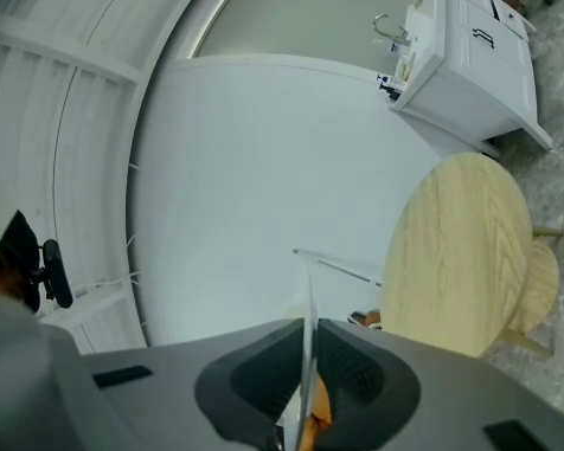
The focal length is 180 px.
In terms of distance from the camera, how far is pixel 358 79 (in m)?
0.774

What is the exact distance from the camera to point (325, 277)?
1023mm

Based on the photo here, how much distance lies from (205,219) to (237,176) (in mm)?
359

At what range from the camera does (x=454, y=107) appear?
488mm

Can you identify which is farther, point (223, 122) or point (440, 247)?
point (223, 122)

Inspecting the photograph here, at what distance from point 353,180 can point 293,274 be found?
65.1cm

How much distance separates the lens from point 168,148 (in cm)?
117.1

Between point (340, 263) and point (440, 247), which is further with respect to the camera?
point (340, 263)

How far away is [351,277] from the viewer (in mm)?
980

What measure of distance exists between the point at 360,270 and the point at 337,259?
0.517ft

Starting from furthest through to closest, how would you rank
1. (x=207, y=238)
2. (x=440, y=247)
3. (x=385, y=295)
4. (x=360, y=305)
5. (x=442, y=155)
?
(x=207, y=238) → (x=360, y=305) → (x=442, y=155) → (x=385, y=295) → (x=440, y=247)

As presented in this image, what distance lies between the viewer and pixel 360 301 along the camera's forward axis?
0.989 m

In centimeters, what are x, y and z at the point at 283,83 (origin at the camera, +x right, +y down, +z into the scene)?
(-2.3, -81.0, 89.1)

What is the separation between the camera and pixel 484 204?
7.06 inches

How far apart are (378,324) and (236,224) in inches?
40.76

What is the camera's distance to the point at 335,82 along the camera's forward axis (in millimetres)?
812

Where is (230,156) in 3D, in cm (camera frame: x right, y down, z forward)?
(-31.4, -40.6, 105.1)

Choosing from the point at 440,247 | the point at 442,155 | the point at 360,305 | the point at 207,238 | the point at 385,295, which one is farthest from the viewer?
the point at 207,238

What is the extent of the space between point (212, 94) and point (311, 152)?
2.507ft

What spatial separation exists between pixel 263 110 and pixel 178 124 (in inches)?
25.01

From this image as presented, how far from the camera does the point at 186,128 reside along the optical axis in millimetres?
1106

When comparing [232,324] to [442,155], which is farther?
[232,324]

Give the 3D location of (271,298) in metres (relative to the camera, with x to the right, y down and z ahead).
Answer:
(-0.078, 0.486, 1.150)
